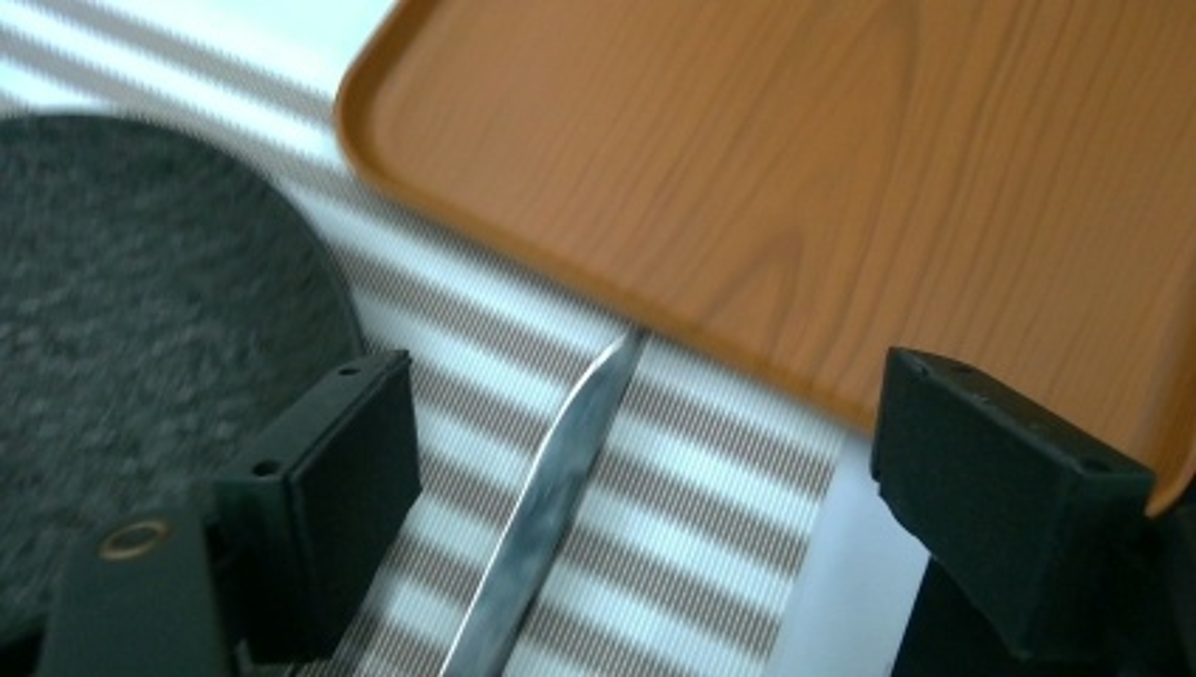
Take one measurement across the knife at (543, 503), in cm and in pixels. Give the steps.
True size ≈ 1.5 cm
Edges: (523, 494), (572, 516)
Size in the image = √((572 - 523)² + (516 - 494)²) = 54 px
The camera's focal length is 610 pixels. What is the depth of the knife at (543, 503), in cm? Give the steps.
Distance from the camera = focal length × true size / size in the image = 610 × 1.5 / 54 = 16.9 cm
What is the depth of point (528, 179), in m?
0.201
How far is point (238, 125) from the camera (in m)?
0.216
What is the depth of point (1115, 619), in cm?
6.5
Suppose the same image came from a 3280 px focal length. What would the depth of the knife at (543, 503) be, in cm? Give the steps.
Distance from the camera = focal length × true size / size in the image = 3280 × 1.5 / 54 = 91.1 cm
